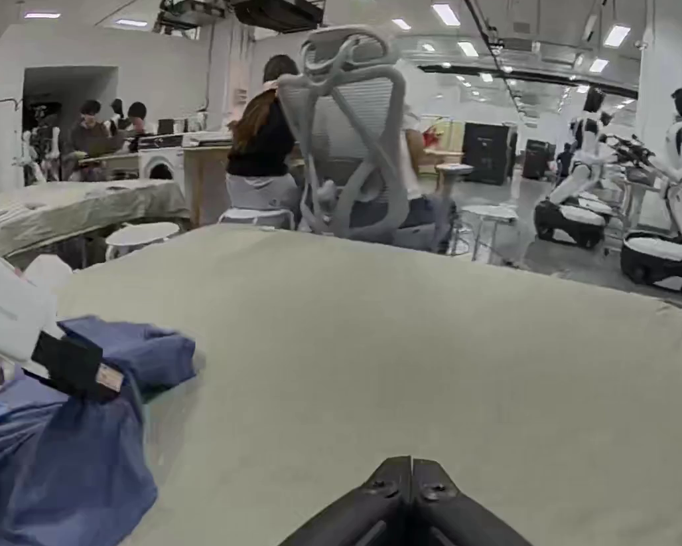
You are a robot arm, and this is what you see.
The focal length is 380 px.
From where the picture was taken, the surface at (657, 115) is about 12.1 feet away.
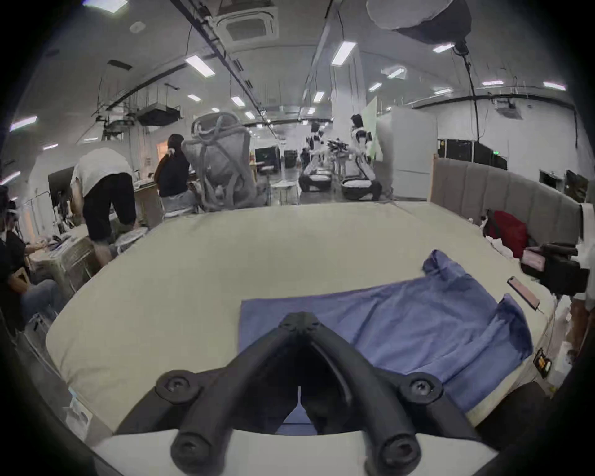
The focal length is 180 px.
From where the picture was taken, the surface at (180, 170) is about 4.2 feet away.
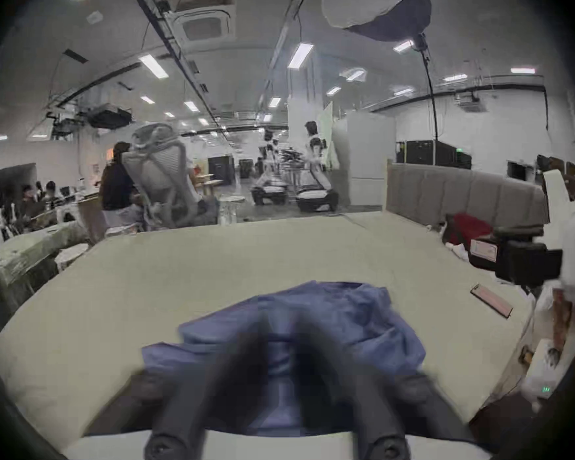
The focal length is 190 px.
From where the picture was taken, the surface at (278, 366) is about 0.9 feet away.
